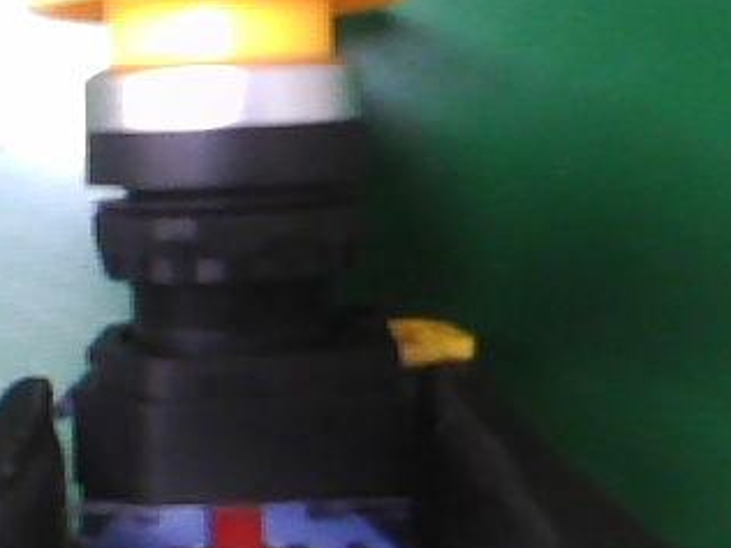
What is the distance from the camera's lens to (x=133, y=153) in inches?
4.01

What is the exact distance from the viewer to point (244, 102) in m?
0.100

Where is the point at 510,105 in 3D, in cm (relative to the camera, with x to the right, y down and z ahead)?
(1.8, -2.2, 14.8)

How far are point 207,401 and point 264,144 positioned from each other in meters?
0.023

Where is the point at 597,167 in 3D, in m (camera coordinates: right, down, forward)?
(0.029, -0.014, 0.149)

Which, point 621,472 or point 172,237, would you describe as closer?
point 172,237

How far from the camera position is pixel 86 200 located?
0.146 m

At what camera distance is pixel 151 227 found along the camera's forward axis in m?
0.102

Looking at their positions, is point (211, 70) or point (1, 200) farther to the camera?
point (1, 200)

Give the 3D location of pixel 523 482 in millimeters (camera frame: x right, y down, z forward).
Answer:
(12, 16, 93)

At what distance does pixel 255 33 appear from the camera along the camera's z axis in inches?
4.01

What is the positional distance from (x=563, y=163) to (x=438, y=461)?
5.6 cm

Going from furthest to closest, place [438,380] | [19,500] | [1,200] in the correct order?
[1,200] → [438,380] → [19,500]

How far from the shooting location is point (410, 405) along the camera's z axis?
0.350ft

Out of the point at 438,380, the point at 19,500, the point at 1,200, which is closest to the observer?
the point at 19,500

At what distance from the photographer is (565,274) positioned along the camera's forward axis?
0.150 m

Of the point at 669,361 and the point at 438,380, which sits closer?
the point at 438,380

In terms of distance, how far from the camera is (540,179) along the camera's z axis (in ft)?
0.489

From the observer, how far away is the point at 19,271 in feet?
0.479

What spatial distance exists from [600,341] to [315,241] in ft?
0.195
